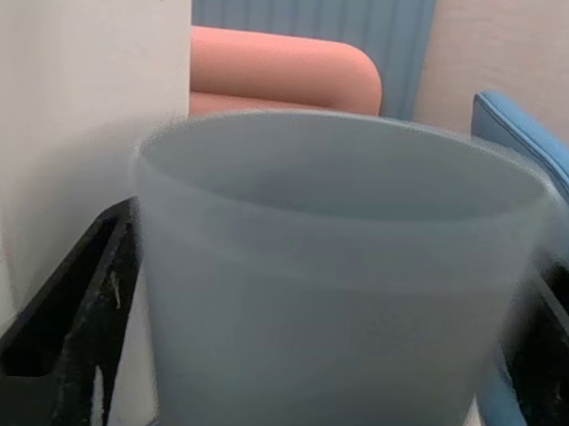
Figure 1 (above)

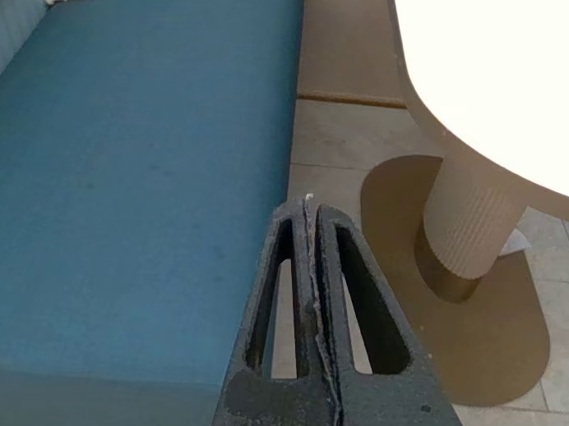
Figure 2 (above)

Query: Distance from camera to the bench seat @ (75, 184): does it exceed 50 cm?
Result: yes
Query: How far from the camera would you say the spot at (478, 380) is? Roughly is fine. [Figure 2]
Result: Estimated at 109 cm.
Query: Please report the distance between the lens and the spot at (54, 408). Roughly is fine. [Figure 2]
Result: I'd say 60 cm.
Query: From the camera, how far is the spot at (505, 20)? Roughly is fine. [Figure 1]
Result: Roughly 135 cm.
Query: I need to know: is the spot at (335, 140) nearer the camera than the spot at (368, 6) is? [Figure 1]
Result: yes
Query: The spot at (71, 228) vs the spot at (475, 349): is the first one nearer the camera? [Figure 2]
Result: yes
